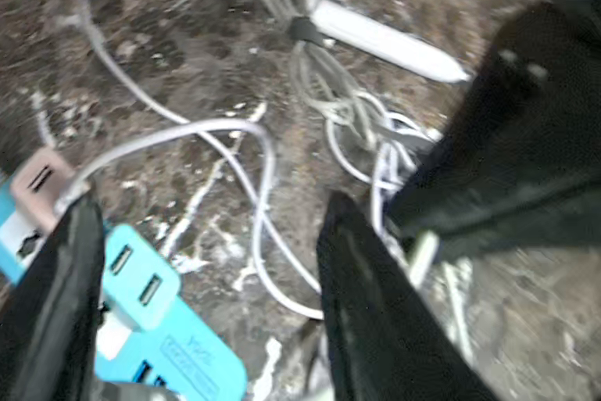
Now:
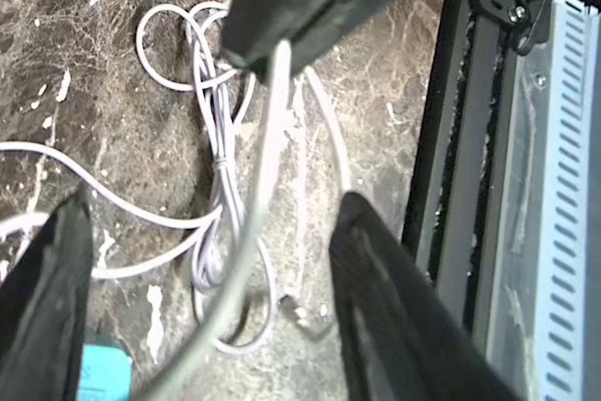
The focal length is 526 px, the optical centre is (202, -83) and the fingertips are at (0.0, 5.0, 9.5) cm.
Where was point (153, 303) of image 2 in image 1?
[270, 355]
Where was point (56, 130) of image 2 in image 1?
[240, 145]
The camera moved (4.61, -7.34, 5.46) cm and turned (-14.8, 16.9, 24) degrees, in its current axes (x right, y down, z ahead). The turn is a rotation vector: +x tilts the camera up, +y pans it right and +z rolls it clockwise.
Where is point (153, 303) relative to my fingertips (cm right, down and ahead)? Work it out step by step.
Same point in image 1: (270, 355)
Lens distortion: small
Without the rotation = (270, 355) rotated by (14.8, -16.9, -24) degrees = (237, 132)
Disparity in y = 132 − 303 = -171 px
Pixels from centre = 132 − (-83) = 215 px
Depth = (focal length × move down − pixels from centre × move ahead) ÷ disparity = (526 × (-7.34) − 215 × 5.46) ÷ (-171) = (-3860.84 − 1173.9) ÷ (-171) = -5034.74 ÷ (-171) = 29.4 cm
Right of the camera ≈ -2.7 cm
Down from the camera ≈ 20.2 cm
Offset = (right, down, depth) − fingertips = (-2.7, 20.2, 29.4) − (0.0, 5.0, 9.5) = (-2.7, 15.2, 19.9) cm
Would closing now pinch that exact spot? no
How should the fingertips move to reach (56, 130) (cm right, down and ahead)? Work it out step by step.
Same point in image 1: (240, 145)
Lens distortion: small
Without the rotation = (240, 145) rotated by (14.8, -16.9, -24) degrees = (147, -1)
Disparity in y = -1 − 130 = -131 px
Pixels from centre = -1 − (-83) = 82 px
Depth = (focal length × move down − pixels from centre × move ahead) ÷ disparity = (526 × (-7.34) − 82 × 5.46) ÷ (-131) = (-3860.84 − 447.72) ÷ (-131) = -4308.56 ÷ (-131) = 32.9 cm
Right of the camera ≈ -9.1 cm
Down from the camera ≈ 12.5 cm
Offset = (right, down, depth) − fingertips = (-9.1, 12.5, 32.9) − (0.0, 5.0, 9.5) = (-9.1, 7.5, 23.4) cm
Would closing now pinch that exact spot? no
